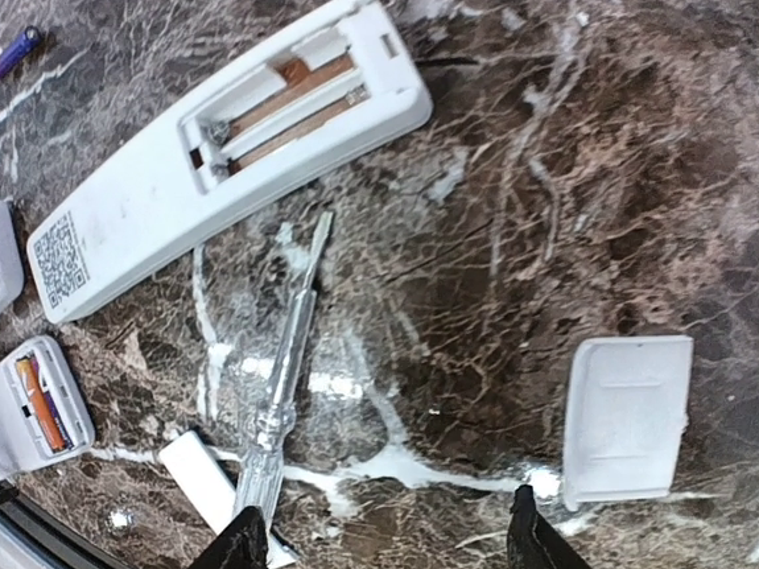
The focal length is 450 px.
> To bring the long white remote located at x=331, y=87 to the small white cover located at x=627, y=394, is the motion to the right or to the left in the image?
right
> The long white remote located at x=331, y=87 doesn't move. Which direction in the frame, up or down, does the small white cover located at x=627, y=394 have to travel to reach it?
up
